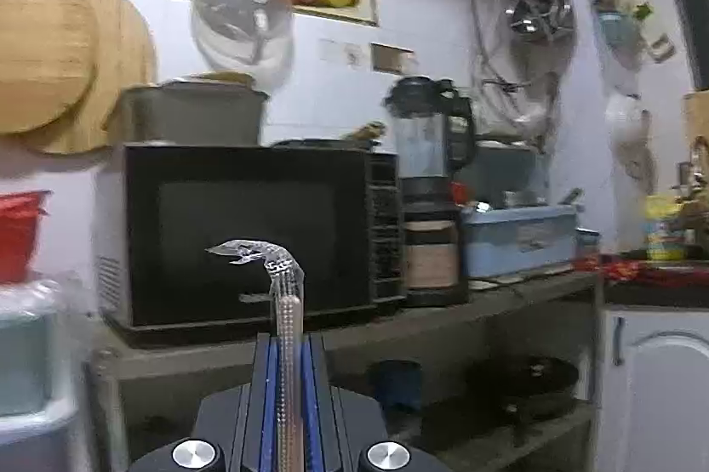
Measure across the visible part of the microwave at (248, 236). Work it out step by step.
Actual size ≈ 27.2 cm
Endpoints: (248, 147), (248, 332)
Size in pixels = 332 - 147 = 185 px
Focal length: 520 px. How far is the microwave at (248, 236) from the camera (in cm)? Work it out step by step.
Distance = focal length · actual size / size in pixels = 520 · 27.2 / 185 = 76.5 cm
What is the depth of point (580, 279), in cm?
112.4
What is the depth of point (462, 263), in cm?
95.2
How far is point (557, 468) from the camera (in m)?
1.20
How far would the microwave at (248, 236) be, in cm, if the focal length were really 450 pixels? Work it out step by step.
Distance = focal length · actual size / size in pixels = 450 · 27.2 / 185 = 66.2 cm
